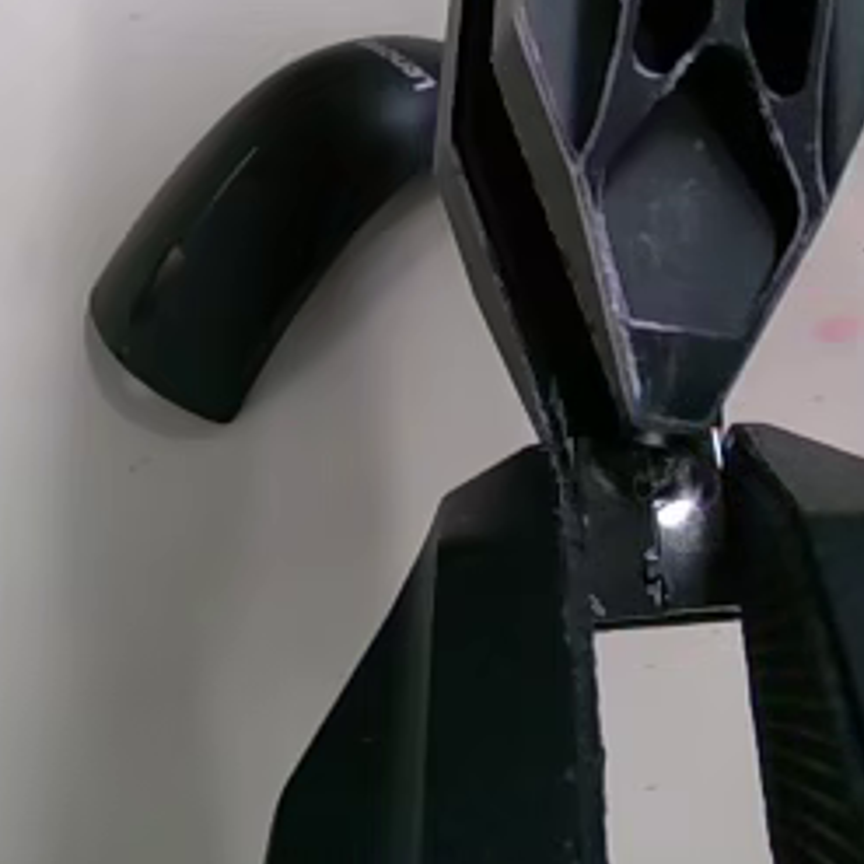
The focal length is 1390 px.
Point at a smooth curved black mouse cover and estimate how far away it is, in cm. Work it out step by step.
Position in the image: (246, 229)
Edges: (137, 378), (407, 39)
Apparent span = √((407 − 137)² + (378 − 39)²) = 433 px
Actual span ≈ 9.4 cm
Depth = focal length × actual span ÷ apparent span = 1390 × 9.4 ÷ 433 = 30.2 cm
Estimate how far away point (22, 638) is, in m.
0.269
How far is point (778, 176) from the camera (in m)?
0.099
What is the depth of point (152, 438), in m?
0.290
